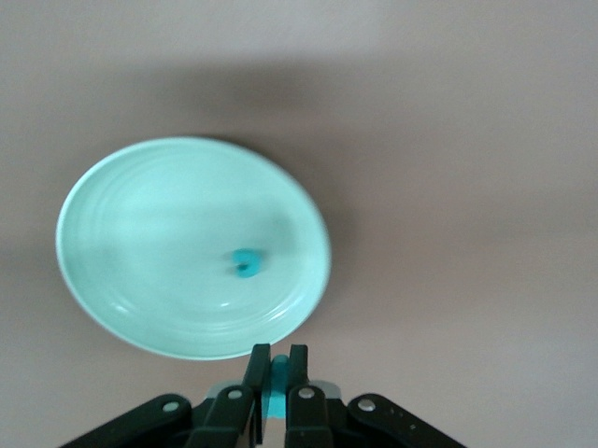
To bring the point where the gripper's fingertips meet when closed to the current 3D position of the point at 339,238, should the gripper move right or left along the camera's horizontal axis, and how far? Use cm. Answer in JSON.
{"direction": "right", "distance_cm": 4.2}

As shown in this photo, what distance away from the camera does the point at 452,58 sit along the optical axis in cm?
24.2

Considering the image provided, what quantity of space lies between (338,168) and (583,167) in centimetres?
19.9

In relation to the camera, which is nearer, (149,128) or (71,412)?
(149,128)

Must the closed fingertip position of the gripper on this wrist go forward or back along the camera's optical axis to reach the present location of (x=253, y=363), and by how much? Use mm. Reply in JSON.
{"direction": "back", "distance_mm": 23}

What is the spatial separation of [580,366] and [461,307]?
0.617 ft

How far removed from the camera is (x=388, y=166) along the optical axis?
0.276 m

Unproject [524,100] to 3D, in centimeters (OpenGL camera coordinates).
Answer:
(16.1, 9.2, -25.9)

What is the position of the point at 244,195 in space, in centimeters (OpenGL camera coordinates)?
(-4.3, 2.4, -27.2)

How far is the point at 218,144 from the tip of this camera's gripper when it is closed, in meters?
0.143

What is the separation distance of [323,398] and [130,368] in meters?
0.309

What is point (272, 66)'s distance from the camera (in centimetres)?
23.7

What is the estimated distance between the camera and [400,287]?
1.089 feet

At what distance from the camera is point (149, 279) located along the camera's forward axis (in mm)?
302

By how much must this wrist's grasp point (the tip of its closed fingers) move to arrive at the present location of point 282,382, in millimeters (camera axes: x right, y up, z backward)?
(3, 0, 19)

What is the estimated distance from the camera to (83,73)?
230 mm

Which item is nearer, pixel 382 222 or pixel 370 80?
pixel 370 80

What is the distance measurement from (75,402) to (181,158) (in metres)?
0.300

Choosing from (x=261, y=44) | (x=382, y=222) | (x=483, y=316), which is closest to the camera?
(x=261, y=44)

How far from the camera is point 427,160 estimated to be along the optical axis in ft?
0.903

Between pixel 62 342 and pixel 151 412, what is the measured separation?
0.294 meters

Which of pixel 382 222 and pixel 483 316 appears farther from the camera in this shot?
pixel 483 316

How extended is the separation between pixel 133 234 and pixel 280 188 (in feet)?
0.403

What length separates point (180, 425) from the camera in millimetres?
106

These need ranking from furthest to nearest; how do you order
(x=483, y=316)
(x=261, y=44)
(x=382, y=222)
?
1. (x=483, y=316)
2. (x=382, y=222)
3. (x=261, y=44)

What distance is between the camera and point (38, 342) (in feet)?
1.085

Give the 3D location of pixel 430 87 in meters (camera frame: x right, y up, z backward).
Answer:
(0.089, 0.098, -0.250)
